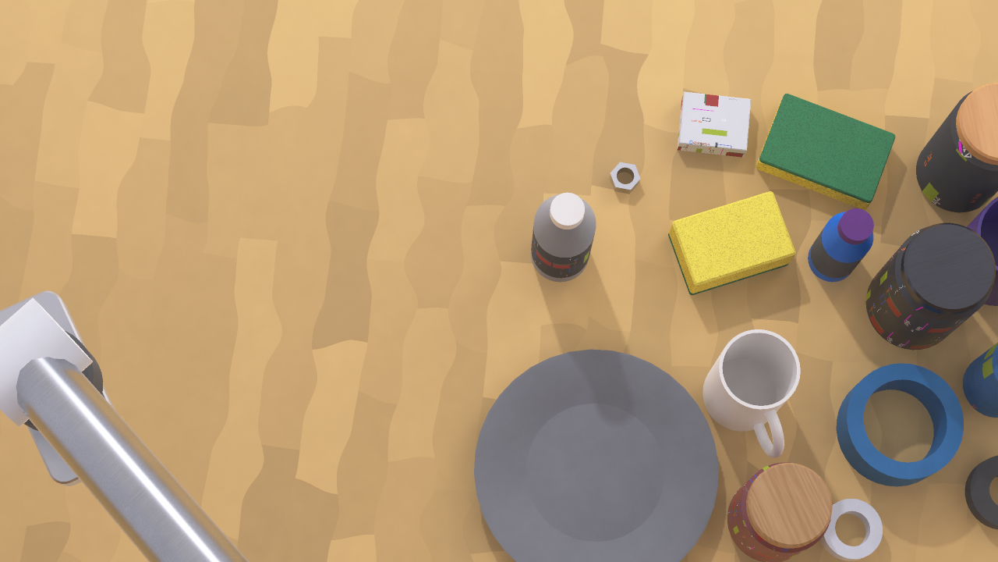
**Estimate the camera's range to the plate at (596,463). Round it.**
1.6 meters

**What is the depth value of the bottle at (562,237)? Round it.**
1.5 meters

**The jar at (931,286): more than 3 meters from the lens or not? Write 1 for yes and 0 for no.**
0

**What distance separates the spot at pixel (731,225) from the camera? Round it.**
1.6 meters

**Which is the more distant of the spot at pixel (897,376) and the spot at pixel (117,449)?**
the spot at pixel (897,376)

